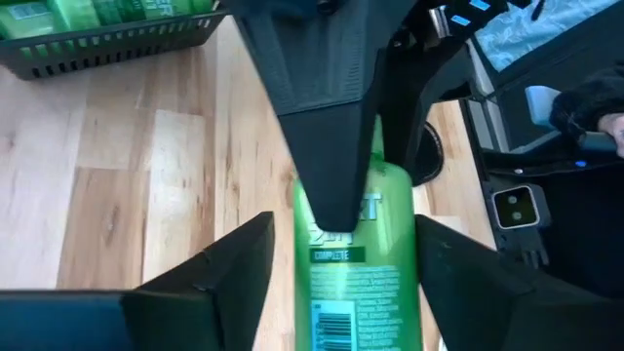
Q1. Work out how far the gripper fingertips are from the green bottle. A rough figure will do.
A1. About 0.02 metres from the green bottle.

